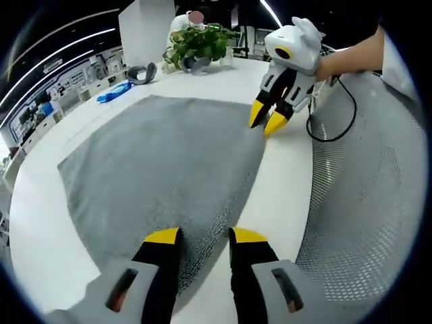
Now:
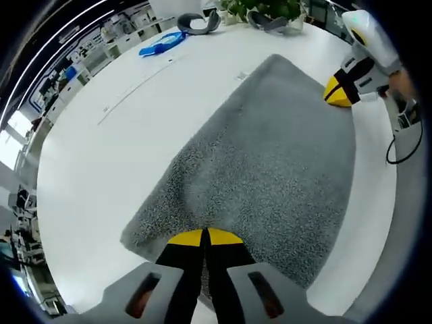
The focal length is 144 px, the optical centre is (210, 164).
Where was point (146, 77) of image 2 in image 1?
[95, 118]
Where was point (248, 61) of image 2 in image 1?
[156, 99]
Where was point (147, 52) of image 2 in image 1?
[102, 100]
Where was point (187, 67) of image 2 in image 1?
[118, 109]
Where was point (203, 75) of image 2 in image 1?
[123, 114]
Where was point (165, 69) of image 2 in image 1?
[106, 112]
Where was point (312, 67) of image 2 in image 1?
[209, 90]
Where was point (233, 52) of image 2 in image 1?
[151, 95]
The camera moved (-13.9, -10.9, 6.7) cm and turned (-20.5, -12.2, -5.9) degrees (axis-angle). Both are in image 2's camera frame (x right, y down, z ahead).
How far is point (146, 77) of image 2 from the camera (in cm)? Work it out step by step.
In image 1: (95, 118)
Lens distortion: too large to triangulate
Depth ≈ 26.5 cm
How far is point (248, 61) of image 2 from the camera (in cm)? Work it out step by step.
In image 1: (156, 99)
Lens distortion: too large to triangulate
Depth ≈ 22.9 cm
